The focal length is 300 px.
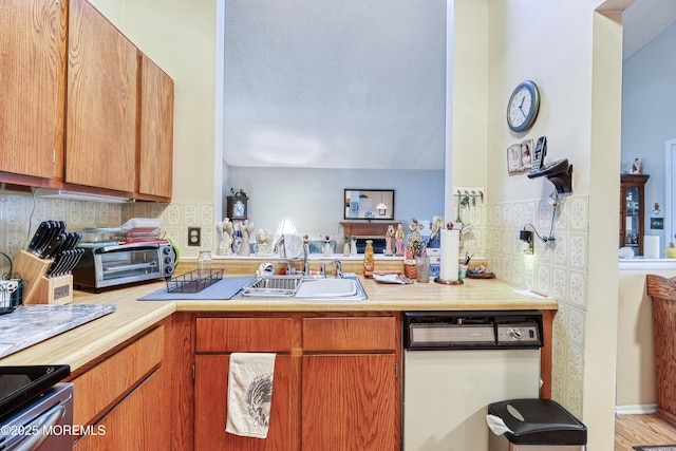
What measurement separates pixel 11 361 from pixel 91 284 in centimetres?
70

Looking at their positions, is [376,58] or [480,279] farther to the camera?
[376,58]

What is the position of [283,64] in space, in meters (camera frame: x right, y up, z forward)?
(-0.58, 1.70, 3.15)

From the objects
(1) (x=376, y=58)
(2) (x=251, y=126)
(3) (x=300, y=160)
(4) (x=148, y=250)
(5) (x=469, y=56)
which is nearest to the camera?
(4) (x=148, y=250)

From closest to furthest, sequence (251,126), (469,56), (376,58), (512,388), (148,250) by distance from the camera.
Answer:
(512,388), (148,250), (469,56), (376,58), (251,126)

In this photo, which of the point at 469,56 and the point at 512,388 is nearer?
the point at 512,388

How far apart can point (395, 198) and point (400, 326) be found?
5.36 metres

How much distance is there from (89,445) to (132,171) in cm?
112

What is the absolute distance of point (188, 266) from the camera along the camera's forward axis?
176cm

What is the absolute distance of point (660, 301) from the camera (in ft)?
5.77

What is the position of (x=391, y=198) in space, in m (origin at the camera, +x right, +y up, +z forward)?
(1.14, 0.59, 6.37)

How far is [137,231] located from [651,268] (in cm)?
301

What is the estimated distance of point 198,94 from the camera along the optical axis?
178 cm

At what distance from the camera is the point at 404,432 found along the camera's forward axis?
47.9 inches

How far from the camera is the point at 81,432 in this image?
0.76 m

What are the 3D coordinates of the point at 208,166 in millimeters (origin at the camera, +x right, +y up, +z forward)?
(-776, 355, 1783)

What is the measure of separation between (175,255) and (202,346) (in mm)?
664

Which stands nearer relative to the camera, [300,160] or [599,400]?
[599,400]

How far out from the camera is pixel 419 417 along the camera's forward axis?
1211mm

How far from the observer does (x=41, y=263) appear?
1.07 m

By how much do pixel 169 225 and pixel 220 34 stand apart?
1200mm

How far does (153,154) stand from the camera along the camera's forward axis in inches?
62.7

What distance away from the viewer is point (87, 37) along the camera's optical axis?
3.85ft
